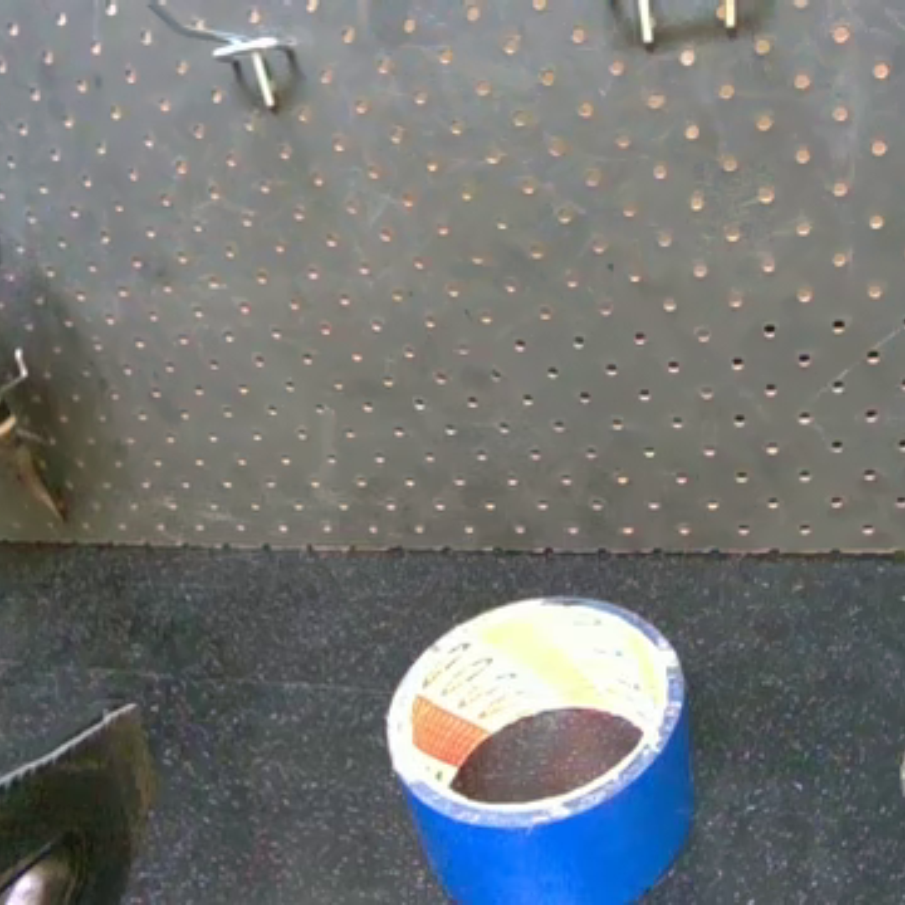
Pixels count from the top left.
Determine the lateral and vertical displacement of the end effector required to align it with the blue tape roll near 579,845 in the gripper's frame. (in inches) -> It's 0.5 inches to the right and 4.8 inches down.
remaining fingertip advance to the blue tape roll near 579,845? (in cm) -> 7.2 centimeters.
